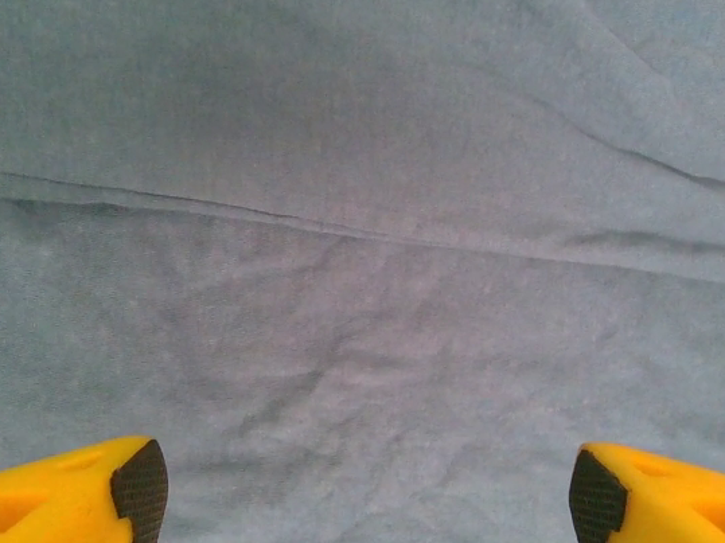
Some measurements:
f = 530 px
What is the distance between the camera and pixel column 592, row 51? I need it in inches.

That's 7.3 inches.

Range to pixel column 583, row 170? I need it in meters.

0.191 meters.

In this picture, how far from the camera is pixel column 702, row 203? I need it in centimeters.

Depth: 21.0 centimeters.

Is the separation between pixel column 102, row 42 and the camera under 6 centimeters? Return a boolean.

false

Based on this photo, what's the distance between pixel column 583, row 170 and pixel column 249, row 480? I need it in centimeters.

Best guess: 16.0 centimeters.

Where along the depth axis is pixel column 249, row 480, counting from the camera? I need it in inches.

Its depth is about 6.9 inches.

